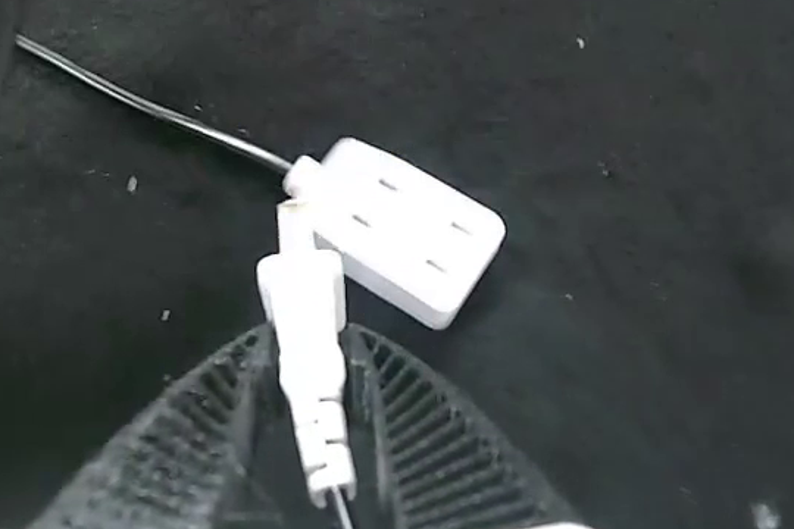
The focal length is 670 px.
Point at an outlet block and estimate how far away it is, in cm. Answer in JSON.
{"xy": [405, 229], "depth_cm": 16.1}
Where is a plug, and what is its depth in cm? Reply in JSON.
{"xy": [297, 293], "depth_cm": 12.6}
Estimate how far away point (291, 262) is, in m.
0.128
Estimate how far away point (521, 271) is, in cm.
18.0
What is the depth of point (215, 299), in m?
0.175
